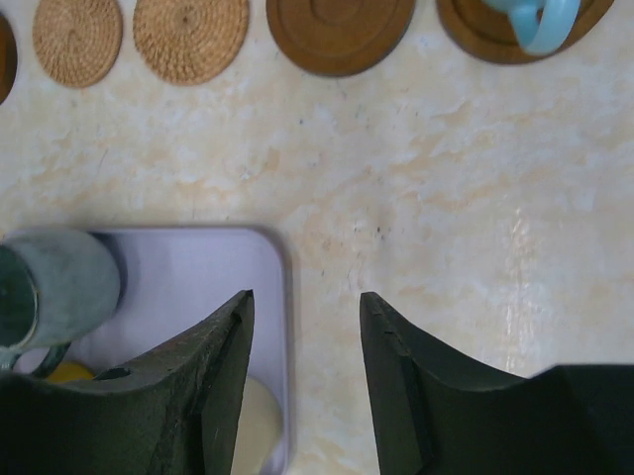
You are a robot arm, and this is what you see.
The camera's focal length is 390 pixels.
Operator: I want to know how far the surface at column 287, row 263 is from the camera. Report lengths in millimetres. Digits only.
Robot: 311
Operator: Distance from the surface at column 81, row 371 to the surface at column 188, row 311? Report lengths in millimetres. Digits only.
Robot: 131
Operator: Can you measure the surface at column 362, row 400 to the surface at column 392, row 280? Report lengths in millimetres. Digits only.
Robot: 99
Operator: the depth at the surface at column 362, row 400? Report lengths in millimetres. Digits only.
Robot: 303
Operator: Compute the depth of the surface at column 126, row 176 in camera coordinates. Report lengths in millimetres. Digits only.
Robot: 348
